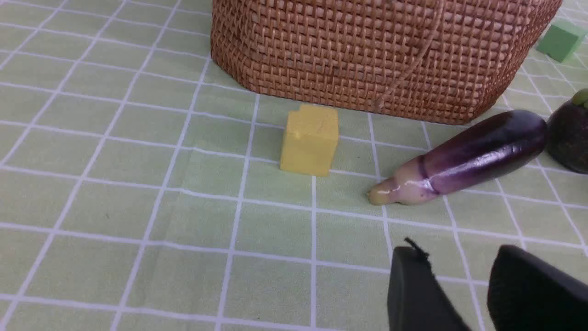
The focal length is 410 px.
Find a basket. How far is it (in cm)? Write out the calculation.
Pixel: (411, 59)
Edges: (215, 62), (522, 62)
Size in pixels = 522 - 215 = 307 px
Real size: about 25.4 cm
Distance = focal length * real size / size in pixels = 410 * 25.4 / 307 = 33.9 cm
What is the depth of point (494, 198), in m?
0.332
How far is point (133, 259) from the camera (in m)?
0.220
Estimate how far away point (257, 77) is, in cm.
33.8
